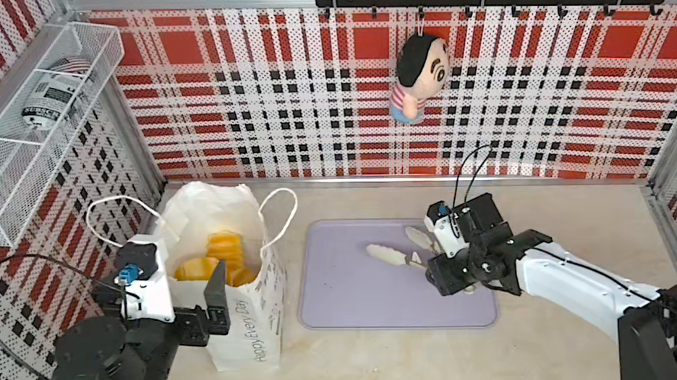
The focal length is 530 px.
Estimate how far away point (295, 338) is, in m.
0.989
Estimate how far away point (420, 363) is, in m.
0.949
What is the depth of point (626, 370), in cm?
54.3
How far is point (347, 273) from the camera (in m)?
1.067
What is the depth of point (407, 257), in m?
0.981
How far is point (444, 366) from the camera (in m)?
0.956
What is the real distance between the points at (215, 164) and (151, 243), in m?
0.765
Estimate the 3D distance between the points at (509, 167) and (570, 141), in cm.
14.9
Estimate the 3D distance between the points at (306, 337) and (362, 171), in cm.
46.1
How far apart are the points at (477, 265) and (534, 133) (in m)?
0.534
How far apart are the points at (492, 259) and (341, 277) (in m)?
0.420
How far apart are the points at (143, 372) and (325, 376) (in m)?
0.466
